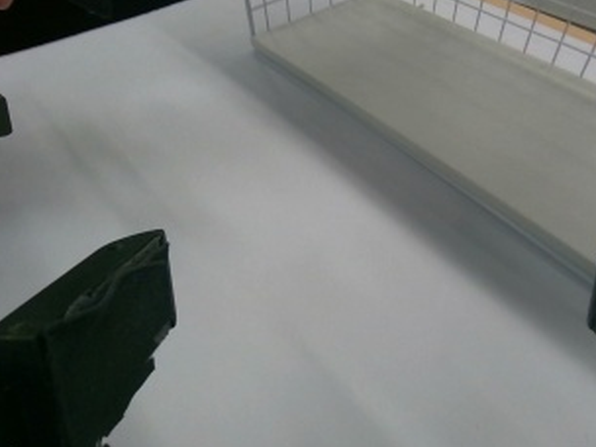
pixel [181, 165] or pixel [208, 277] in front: pixel [208, 277]
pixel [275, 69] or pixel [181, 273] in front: pixel [181, 273]
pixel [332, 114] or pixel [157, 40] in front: pixel [332, 114]
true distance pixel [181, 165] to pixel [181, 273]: 91 mm
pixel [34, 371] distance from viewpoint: 59 mm
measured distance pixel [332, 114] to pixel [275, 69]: 82 mm
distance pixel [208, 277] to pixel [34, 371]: 188 mm
